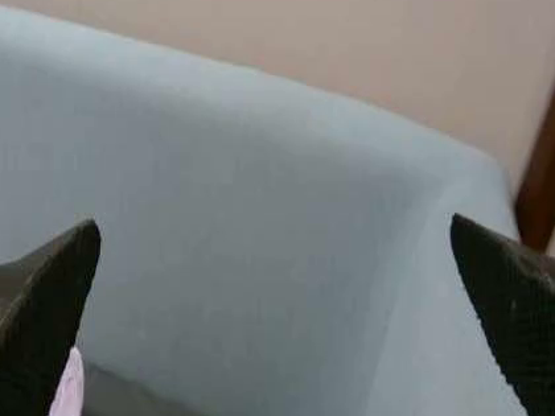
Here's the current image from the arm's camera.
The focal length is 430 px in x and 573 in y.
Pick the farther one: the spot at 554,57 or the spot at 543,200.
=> The spot at 554,57.
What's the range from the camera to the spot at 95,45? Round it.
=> 60 centimetres.
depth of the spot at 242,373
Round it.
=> 63 centimetres.
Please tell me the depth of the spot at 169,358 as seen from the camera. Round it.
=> 65 centimetres.
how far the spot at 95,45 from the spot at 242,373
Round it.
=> 42 centimetres.
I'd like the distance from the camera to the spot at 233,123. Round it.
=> 56 centimetres.
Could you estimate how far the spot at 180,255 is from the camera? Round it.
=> 61 centimetres.
